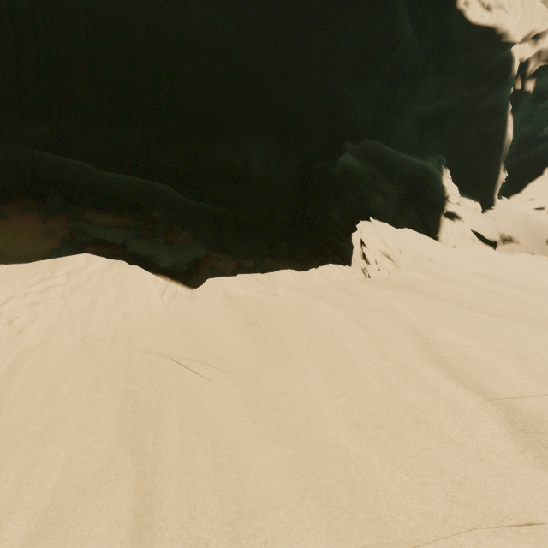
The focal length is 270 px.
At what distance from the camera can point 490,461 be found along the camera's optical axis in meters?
2.27

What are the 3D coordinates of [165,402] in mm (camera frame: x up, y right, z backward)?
(-1596, -1350, -3416)

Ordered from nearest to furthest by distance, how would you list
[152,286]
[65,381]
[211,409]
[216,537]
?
[216,537] → [211,409] → [65,381] → [152,286]

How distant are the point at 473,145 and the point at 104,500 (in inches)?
1755

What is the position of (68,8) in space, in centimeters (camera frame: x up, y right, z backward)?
(1356, -1054, -1402)

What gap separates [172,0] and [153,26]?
1.78 meters

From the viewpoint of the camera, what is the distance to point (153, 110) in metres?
17.9

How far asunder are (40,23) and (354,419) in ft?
73.2

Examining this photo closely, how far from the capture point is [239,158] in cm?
2036

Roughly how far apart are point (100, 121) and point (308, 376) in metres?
20.3

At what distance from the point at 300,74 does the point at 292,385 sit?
24598 mm

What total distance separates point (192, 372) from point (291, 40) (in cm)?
2411

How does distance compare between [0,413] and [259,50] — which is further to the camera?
[259,50]

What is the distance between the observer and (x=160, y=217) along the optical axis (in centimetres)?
2300

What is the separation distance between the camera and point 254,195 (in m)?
22.5

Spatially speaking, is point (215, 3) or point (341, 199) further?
point (341, 199)

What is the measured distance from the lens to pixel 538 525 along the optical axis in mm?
1728

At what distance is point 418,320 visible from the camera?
3850 millimetres

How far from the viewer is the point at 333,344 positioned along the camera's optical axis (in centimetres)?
375

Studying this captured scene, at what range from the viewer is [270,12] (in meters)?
18.8

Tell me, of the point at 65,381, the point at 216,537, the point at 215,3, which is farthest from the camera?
the point at 215,3

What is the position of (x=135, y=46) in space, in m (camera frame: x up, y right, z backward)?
(13.37, -8.13, -16.11)

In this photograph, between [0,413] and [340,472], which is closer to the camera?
[340,472]
